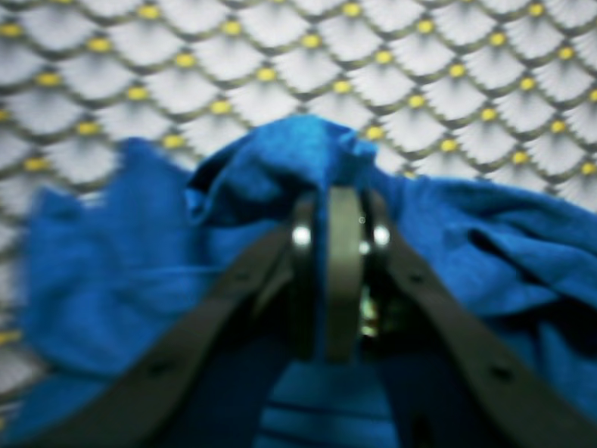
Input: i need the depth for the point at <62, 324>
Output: 7.1 inches
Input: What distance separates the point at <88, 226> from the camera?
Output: 7.5 inches
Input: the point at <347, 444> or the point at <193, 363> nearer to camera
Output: the point at <193, 363>
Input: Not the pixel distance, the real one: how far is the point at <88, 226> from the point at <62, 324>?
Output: 1.7 inches
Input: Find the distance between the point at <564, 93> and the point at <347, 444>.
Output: 8.0 inches
